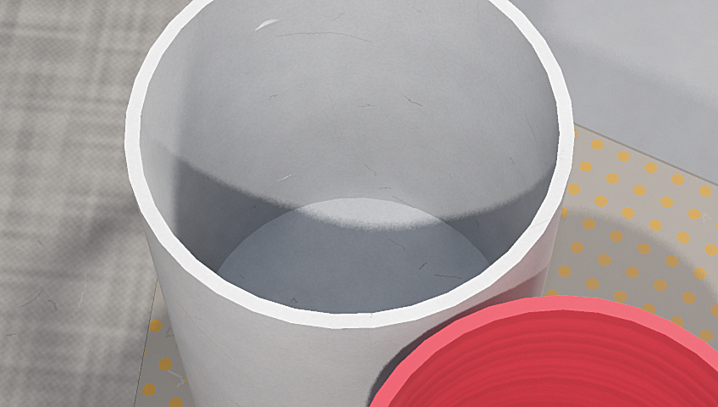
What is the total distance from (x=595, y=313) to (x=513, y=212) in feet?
0.294

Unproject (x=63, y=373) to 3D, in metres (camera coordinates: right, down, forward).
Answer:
(-0.079, 0.045, 0.399)

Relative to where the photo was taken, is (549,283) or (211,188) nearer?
(211,188)

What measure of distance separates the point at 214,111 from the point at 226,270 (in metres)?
0.069

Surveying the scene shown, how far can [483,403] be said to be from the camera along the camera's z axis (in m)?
0.309

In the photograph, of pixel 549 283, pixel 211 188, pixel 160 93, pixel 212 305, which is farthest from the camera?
pixel 549 283

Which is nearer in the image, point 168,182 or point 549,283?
point 168,182

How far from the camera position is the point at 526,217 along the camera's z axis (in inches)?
14.19

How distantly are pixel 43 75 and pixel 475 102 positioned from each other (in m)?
0.151

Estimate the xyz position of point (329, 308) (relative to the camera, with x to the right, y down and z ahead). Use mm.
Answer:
(-8, 28, 404)

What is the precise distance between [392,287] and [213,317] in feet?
0.369

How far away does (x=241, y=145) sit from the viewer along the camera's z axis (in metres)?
0.375

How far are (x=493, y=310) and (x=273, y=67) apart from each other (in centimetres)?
10.0

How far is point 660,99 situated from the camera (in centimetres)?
128.2

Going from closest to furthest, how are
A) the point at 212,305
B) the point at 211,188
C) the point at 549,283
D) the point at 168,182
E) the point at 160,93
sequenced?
the point at 212,305, the point at 160,93, the point at 168,182, the point at 211,188, the point at 549,283

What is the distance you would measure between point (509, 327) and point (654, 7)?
3.563 feet

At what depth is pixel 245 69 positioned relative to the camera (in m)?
0.351

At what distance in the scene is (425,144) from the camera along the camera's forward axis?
0.387 meters

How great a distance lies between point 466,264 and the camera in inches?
16.14

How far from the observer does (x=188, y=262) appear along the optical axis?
0.291 metres

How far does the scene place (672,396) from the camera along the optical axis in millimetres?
295

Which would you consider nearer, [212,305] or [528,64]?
[212,305]

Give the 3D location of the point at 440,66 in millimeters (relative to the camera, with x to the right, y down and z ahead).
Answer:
(19, -32, 354)
